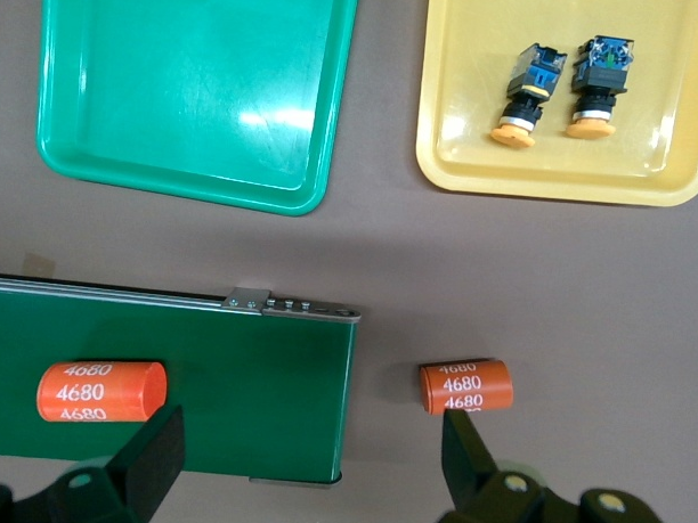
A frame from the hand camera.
* **the surface at (343, 470) camera depth:** 46.4 centimeters
* **d(the surface at (82, 189), the surface at (343, 470)):** 38.0 centimeters
* **Distance (the surface at (58, 468), the surface at (538, 65)):** 60.7 centimeters
* **camera range to the surface at (538, 65):** 36.2 centimeters
* **depth of the surface at (562, 230):** 42.2 centimeters
* **the surface at (82, 189) camera depth:** 40.6 centimeters
